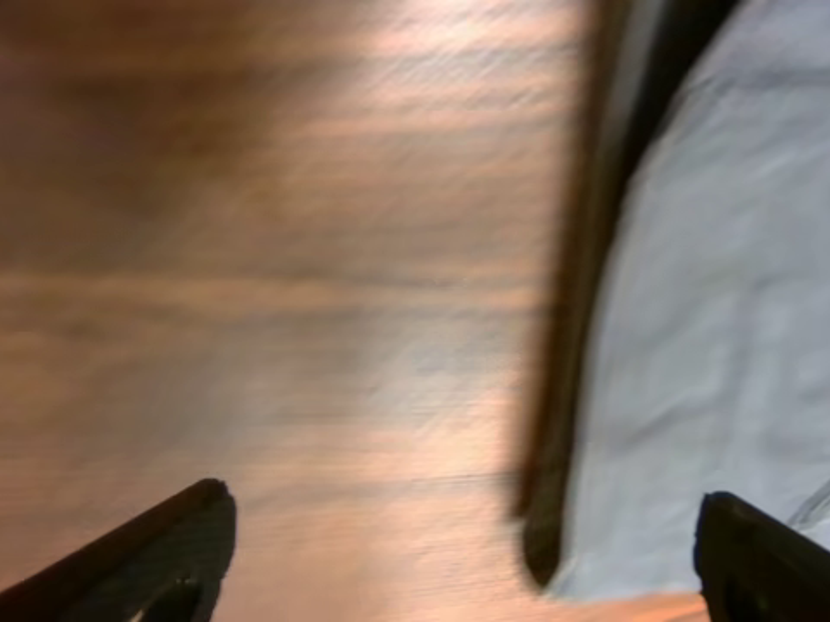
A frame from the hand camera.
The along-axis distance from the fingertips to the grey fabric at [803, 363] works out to 9 centimeters.
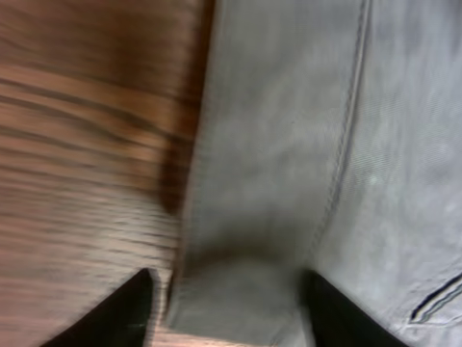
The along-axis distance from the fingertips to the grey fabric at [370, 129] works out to 4 centimeters.
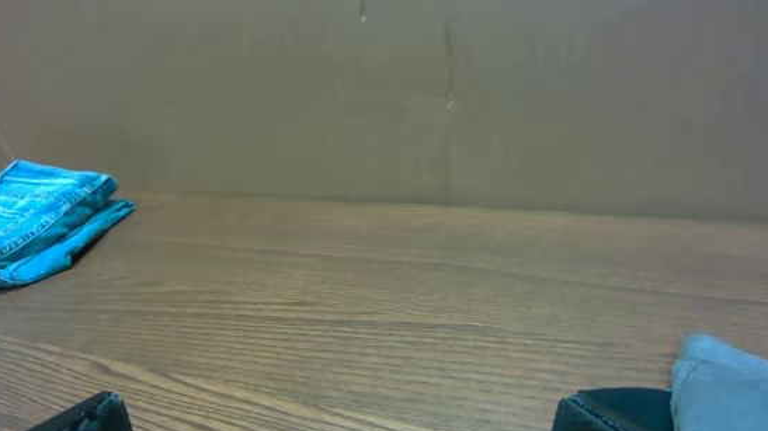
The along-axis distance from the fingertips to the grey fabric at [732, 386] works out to 14 centimeters.
